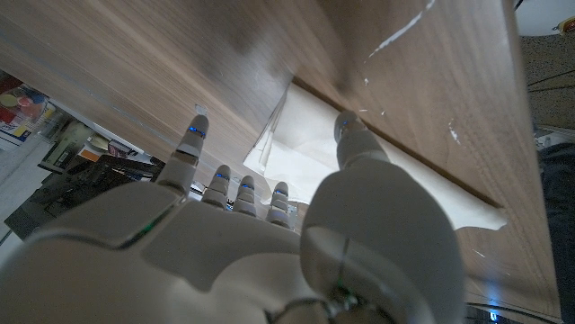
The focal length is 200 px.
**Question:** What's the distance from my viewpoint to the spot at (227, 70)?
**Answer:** 0.179m

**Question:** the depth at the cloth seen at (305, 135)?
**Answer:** 0.184m

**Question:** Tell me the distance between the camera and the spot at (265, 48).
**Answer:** 0.144m

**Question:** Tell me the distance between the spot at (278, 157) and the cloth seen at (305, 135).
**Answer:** 0.076m

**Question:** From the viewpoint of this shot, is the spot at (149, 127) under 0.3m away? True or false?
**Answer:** False

